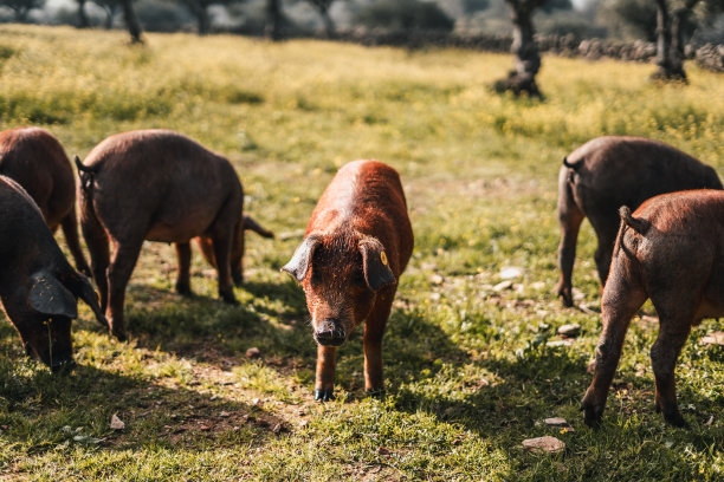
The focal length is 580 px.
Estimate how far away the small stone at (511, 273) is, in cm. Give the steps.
Edge pixels: (498, 273), (523, 272)
Physical size ~ 29.4 cm
Size in pixels = sqrt((523 - 498)**2 + (273 - 272)**2) = 25 px
Depth = focal length * physical size / size in pixels = 580 * 29.4 / 25 = 682.1 cm
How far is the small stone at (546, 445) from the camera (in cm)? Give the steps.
Edge pixels: (521, 444), (565, 444)
Physical size ~ 29.1 cm
Size in pixels = 565 - 521 = 44 px
Depth = focal length * physical size / size in pixels = 580 * 29.1 / 44 = 383.6 cm
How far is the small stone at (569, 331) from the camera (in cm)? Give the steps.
Edge pixels: (557, 331), (580, 330)
Physical size ~ 22.6 cm
Size in pixels = sqrt((580 - 557)**2 + (331 - 330)**2) = 23 px
Depth = focal length * physical size / size in pixels = 580 * 22.6 / 23 = 569.9 cm
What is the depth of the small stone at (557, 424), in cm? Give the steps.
Edge pixels: (547, 418), (573, 432)
Physical size ~ 21.1 cm
Size in pixels = sqrt((573 - 547)**2 + (432 - 418)**2) = 30 px
Depth = focal length * physical size / size in pixels = 580 * 21.1 / 30 = 407.9 cm
